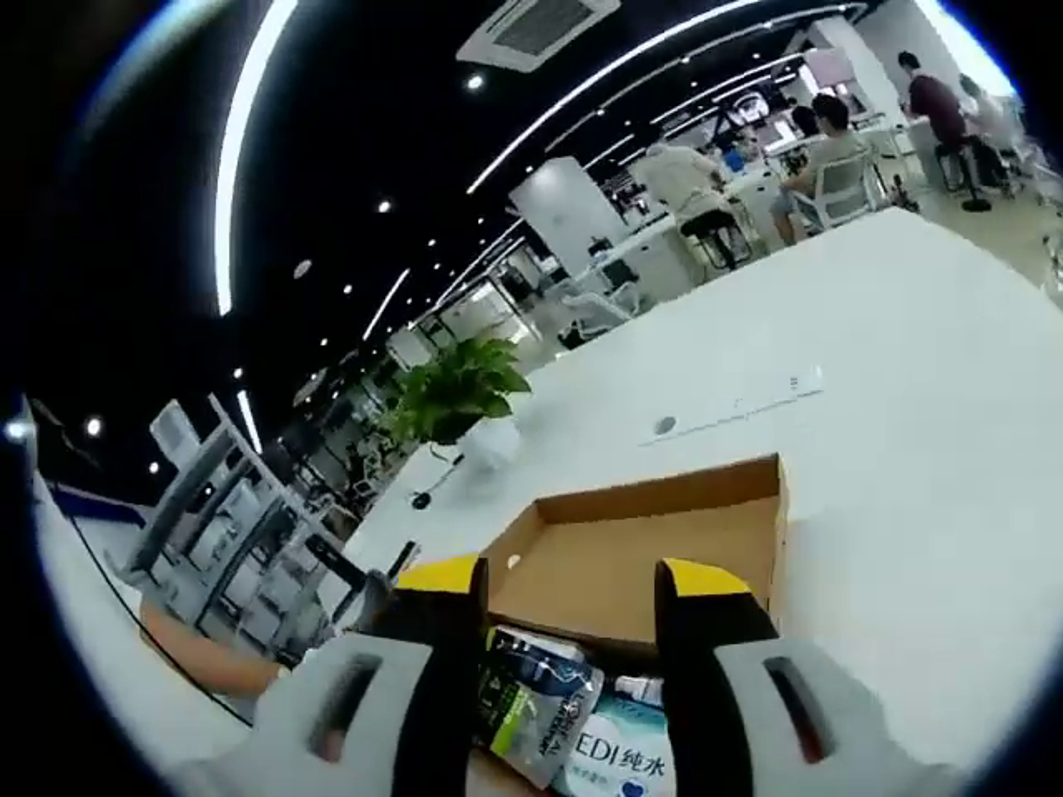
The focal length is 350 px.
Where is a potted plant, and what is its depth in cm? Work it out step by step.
Location: (459, 392)
Opposite edges: (449, 444), (477, 339)
Span in pixels = √((477 − 449)² + (444 − 339)²) = 109 px
True span ≈ 25.3 cm
Distance = focal length × true span ÷ span in pixels = 350 × 25.3 ÷ 109 = 81.2 cm
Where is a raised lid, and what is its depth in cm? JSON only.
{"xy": [650, 532], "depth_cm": 31.9}
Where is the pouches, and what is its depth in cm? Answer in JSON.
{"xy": [540, 698], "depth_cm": 21.3}
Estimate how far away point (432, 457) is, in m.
1.443
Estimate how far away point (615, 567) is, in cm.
29.4
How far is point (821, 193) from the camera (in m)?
1.359
